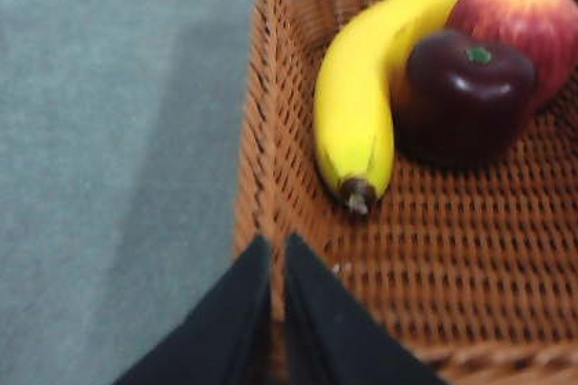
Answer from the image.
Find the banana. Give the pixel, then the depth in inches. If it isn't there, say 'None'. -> <357, 95>, 11.3 inches
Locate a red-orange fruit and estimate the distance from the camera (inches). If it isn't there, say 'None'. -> <523, 20>, 11.9 inches
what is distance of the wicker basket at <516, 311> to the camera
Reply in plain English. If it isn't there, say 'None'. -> Around 9.3 inches.
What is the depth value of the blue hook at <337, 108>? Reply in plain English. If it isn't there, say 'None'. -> None
